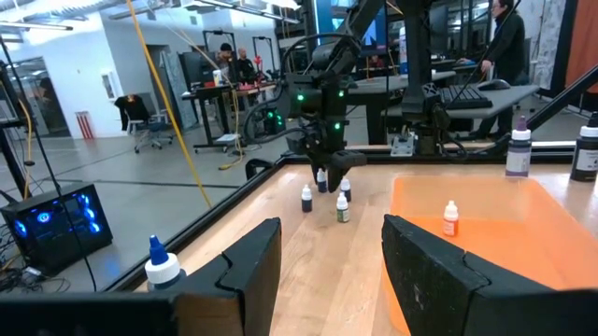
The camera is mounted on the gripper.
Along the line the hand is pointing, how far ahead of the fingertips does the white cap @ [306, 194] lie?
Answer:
The white cap @ [306, 194]: 0.400 m.
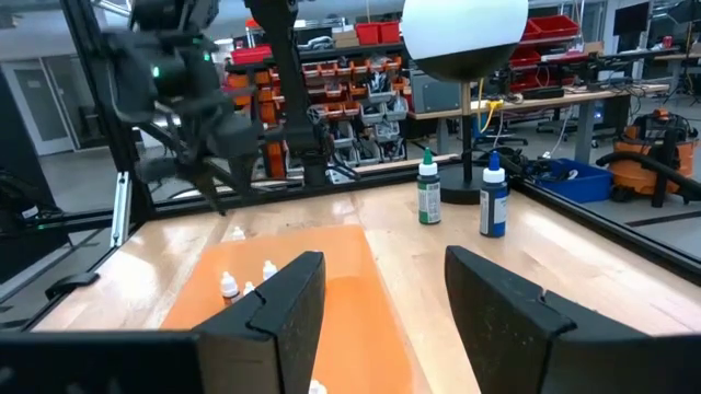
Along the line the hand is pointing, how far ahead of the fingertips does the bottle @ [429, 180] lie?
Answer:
The bottle @ [429, 180]: 0.415 m.
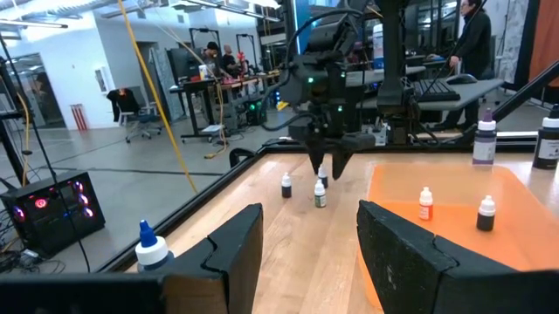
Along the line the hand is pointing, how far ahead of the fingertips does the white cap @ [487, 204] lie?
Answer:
The white cap @ [487, 204]: 0.230 m.
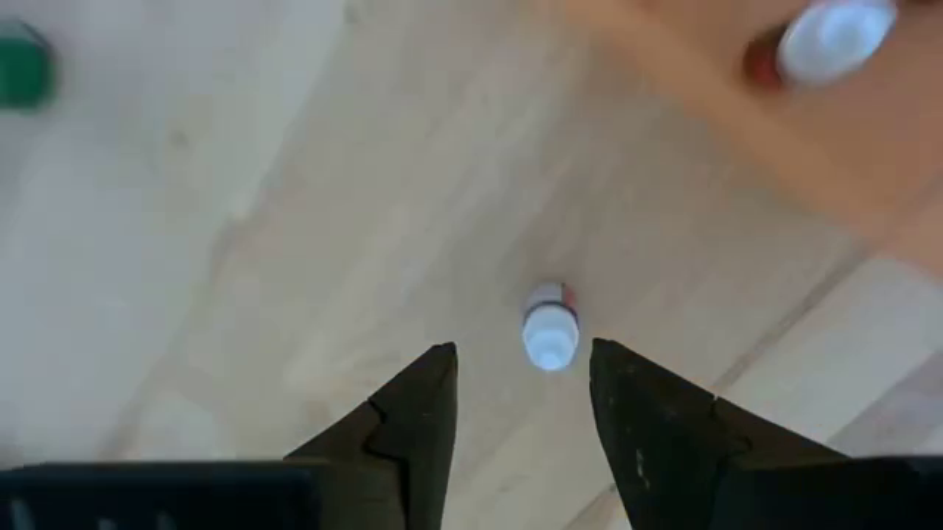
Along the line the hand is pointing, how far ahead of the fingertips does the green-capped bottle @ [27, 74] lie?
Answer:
The green-capped bottle @ [27, 74]: 0.096 m.
